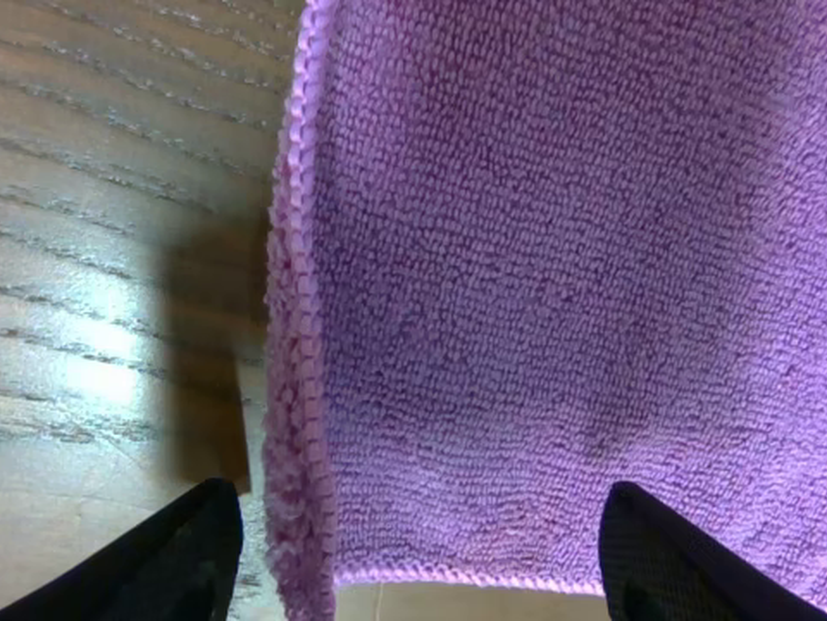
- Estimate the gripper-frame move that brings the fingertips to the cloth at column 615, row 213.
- Right by 3.4 cm, up by 4.6 cm, forward by 2.1 cm
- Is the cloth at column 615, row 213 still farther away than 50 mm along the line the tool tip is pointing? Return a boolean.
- False
